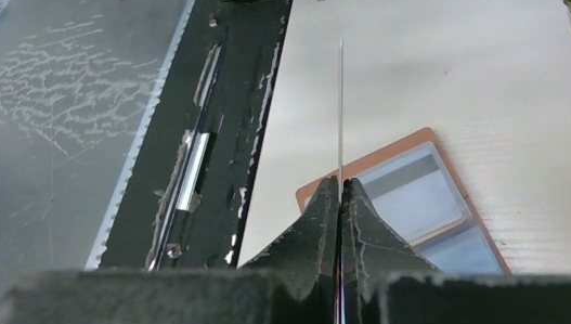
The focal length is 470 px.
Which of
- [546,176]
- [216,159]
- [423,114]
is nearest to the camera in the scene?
[546,176]

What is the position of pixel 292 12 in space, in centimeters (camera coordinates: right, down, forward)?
(0.7, -14.2, 44.1)

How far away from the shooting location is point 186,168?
391 millimetres

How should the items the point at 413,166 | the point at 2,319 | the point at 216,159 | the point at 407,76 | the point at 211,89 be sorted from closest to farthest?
the point at 2,319 < the point at 413,166 < the point at 407,76 < the point at 216,159 < the point at 211,89

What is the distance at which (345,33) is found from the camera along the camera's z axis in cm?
39.6

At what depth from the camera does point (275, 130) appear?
37.4cm

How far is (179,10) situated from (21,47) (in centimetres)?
23.7

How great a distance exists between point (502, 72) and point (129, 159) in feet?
1.025

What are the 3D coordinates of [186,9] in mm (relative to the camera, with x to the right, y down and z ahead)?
(-104, -165, 510)

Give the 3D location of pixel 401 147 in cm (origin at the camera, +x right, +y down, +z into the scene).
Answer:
(7.9, -1.0, 31.1)

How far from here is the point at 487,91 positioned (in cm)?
30.8

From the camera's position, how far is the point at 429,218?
0.275 meters

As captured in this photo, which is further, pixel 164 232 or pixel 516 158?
pixel 164 232

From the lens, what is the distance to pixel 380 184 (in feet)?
0.983

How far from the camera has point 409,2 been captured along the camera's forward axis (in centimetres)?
38.3

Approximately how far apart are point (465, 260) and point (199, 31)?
344 millimetres

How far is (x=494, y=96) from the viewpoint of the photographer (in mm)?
304

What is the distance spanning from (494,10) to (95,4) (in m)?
0.478

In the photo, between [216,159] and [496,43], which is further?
[216,159]

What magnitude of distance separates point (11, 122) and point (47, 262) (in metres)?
0.206

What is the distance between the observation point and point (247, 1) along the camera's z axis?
47.3cm

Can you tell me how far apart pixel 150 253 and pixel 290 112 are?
0.147 meters
